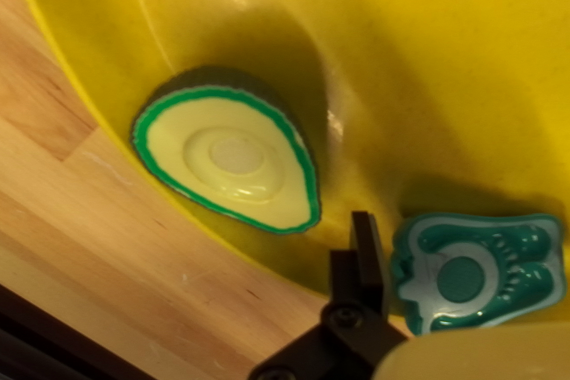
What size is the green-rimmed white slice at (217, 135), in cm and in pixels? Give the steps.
True span: about 5.3 cm
Edge pixels: (151, 98), (317, 191)
Apparent span = sqrt((317 - 151)^2 + (191 - 98)^2) = 190 px
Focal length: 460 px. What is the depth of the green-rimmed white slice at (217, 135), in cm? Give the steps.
Depth = focal length * true span / apparent span = 460 * 5.3 / 190 = 12.8 cm
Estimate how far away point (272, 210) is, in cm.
14.8
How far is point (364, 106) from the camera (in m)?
0.142
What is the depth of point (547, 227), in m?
0.152
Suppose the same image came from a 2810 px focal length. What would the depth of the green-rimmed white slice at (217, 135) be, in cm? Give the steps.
Depth = focal length * true span / apparent span = 2810 * 5.3 / 190 = 78.4 cm
